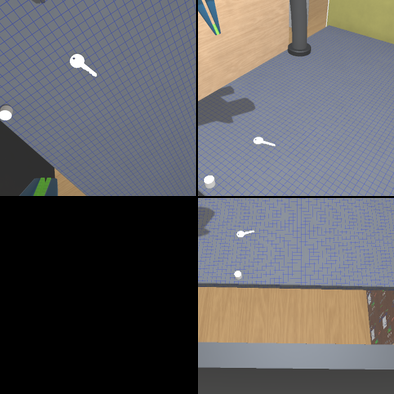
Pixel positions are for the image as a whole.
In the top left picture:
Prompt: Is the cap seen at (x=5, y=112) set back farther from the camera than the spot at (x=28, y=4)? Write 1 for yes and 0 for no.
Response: 1

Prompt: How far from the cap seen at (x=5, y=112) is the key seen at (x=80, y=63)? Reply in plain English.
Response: From the key seen at (x=80, y=63) to the cap seen at (x=5, y=112) it is 14.9 cm.

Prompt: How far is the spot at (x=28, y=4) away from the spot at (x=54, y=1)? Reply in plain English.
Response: The direct distance between the spot at (x=28, y=4) and the spot at (x=54, y=1) works out to 3.6 cm.

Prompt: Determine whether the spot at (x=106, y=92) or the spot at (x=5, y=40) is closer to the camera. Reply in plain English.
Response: Of the spot at (x=106, y=92) and the spot at (x=5, y=40), the lower depth value goes to the spot at (x=5, y=40).

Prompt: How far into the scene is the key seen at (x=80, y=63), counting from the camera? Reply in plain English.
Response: The distance between the lens and the key seen at (x=80, y=63) is 36.2 cm.

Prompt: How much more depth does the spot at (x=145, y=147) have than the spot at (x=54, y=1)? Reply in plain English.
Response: The extra depth of the spot at (x=145, y=147) over the spot at (x=54, y=1) is 18.5 cm.

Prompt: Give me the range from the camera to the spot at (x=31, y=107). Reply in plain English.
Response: The estimated depth of the spot at (x=31, y=107) from the camera is 38.4 cm.

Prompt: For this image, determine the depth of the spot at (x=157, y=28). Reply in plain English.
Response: Looking through the camera, the spot at (x=157, y=28) is about 36.6 cm away.

